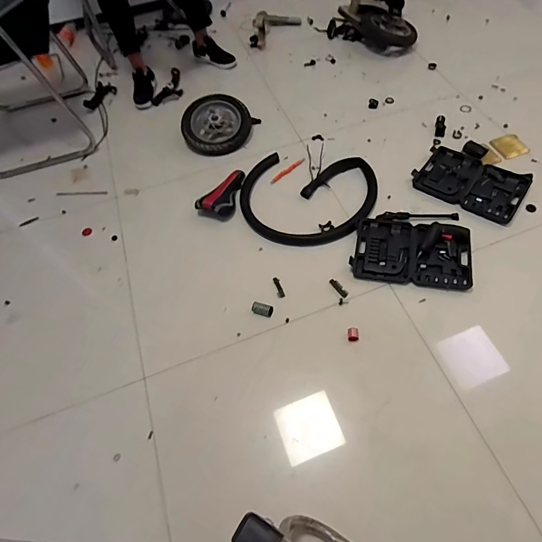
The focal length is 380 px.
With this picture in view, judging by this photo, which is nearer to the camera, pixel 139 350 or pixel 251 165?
pixel 139 350

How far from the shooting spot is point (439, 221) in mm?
1242

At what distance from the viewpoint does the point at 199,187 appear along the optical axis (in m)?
1.534

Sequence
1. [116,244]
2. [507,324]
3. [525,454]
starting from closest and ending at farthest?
[525,454]
[507,324]
[116,244]

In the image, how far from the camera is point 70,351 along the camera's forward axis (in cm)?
125.0

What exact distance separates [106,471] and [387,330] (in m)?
0.836

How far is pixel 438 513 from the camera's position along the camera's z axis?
0.797 meters

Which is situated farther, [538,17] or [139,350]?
[538,17]

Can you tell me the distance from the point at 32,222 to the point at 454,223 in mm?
1533

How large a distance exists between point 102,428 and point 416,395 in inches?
33.76

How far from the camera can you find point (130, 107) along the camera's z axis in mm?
1879

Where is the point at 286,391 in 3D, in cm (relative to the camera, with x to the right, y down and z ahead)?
(4.9, 33.8, 104.2)

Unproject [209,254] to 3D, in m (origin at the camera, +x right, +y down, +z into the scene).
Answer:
(-0.204, -0.054, 1.342)

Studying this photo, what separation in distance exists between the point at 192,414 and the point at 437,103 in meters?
1.591

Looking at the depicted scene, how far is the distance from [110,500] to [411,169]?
1.401 metres

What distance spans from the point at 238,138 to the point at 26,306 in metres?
0.984

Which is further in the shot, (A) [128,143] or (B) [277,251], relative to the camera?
(A) [128,143]

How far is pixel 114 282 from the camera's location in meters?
1.345

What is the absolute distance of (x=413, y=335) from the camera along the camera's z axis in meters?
1.058

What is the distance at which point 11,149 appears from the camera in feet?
5.690

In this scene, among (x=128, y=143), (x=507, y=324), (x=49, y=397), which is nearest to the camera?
(x=507, y=324)

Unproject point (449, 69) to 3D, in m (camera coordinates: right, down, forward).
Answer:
(0.856, -0.958, 1.726)

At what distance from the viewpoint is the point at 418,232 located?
4.049 feet
